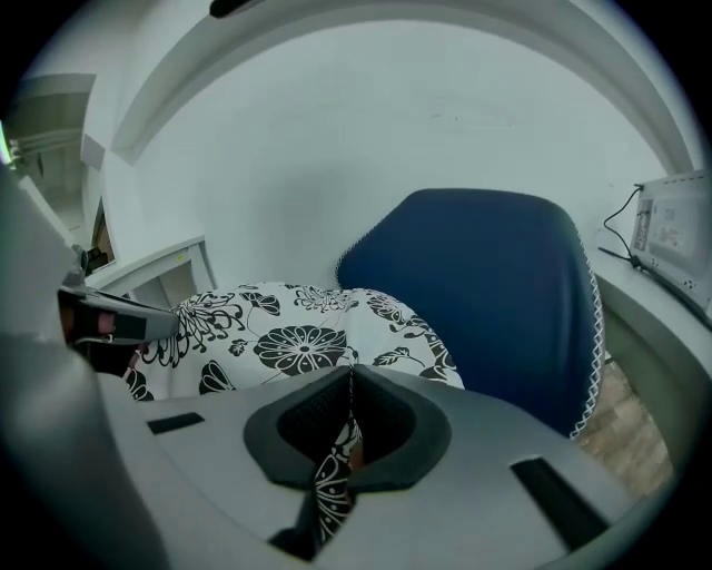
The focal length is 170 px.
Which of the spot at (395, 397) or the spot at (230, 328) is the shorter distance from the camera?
spot at (395, 397)

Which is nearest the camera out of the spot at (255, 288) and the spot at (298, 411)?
spot at (298, 411)

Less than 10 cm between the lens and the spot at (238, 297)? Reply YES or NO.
NO

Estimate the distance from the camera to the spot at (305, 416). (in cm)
6.3

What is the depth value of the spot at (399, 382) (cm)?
7.9

